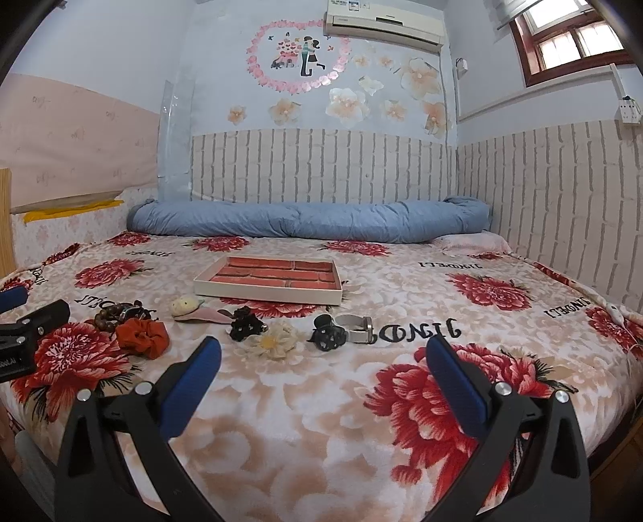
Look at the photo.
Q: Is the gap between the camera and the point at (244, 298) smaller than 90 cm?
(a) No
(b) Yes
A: b
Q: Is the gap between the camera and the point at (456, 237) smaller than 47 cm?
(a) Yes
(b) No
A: b
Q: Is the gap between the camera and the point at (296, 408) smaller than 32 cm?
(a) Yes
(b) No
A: a
